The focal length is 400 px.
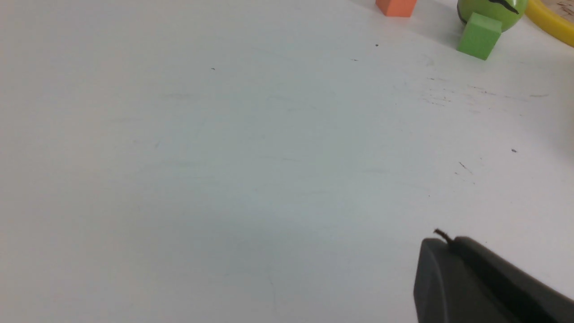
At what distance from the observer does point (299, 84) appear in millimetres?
364

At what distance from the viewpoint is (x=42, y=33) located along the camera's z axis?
0.352 meters

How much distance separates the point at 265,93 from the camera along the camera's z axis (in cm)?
34.5

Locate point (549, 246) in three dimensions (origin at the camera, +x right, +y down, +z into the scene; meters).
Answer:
(0.177, 0.054, 0.276)

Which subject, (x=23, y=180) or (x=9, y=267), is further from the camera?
(x=23, y=180)

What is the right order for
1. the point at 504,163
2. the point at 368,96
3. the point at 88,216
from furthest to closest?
1. the point at 368,96
2. the point at 504,163
3. the point at 88,216

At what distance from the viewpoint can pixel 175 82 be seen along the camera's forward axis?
0.334 m

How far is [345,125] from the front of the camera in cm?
33.2

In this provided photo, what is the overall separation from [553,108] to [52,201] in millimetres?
447

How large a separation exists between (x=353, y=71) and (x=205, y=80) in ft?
0.474

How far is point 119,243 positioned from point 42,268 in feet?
0.121

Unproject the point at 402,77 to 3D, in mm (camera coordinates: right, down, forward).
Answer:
(112, -88, 403)

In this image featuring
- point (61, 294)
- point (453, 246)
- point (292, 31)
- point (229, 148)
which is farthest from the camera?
point (292, 31)

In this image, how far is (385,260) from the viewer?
9.62 inches

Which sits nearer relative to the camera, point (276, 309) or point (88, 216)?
point (276, 309)

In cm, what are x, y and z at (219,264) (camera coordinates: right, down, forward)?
(-3.9, 5.4, 22.4)

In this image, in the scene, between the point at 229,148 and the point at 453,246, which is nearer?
the point at 453,246

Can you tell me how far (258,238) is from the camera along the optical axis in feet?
0.787

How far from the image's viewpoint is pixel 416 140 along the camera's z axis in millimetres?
334

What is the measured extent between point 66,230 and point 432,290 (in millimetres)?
199

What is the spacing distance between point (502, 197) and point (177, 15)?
1.124ft

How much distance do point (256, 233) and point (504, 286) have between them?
0.166m

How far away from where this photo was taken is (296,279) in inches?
8.88
